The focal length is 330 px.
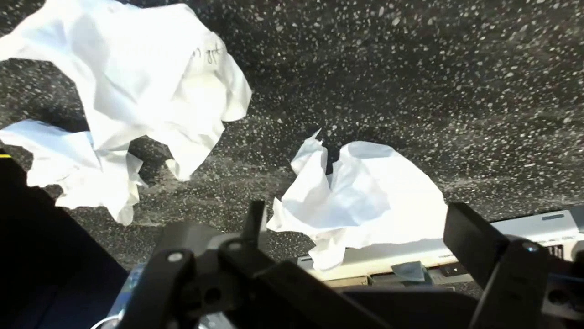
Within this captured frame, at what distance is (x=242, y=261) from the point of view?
0.106 m

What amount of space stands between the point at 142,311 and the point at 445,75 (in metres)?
0.199

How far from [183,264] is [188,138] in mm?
127

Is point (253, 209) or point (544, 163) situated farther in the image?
point (544, 163)

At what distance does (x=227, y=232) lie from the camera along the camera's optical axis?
37.4cm

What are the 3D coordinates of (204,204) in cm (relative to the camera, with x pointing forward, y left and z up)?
(33.8, 9.0, -3.8)

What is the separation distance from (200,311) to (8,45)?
0.628 ft

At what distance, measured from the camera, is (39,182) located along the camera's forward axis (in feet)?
0.855

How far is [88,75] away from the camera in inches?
6.84

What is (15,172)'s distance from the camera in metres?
0.666

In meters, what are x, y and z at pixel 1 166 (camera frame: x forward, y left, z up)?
(0.657, 0.573, 0.001)

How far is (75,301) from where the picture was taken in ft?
2.212

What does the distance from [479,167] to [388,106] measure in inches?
3.78

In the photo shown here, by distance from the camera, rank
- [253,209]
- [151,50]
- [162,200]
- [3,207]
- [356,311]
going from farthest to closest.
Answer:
[3,207] → [162,200] → [151,50] → [253,209] → [356,311]

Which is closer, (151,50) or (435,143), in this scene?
(151,50)

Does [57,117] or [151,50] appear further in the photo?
[57,117]

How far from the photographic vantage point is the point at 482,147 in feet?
0.796

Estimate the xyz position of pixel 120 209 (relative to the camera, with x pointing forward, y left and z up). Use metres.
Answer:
(0.262, 0.136, -0.034)

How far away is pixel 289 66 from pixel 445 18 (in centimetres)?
9.1

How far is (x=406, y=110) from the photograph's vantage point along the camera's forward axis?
0.738 feet

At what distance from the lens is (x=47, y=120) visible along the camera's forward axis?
0.270 metres

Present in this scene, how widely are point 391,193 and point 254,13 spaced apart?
12.9 centimetres

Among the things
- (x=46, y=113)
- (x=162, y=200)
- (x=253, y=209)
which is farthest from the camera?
(x=162, y=200)
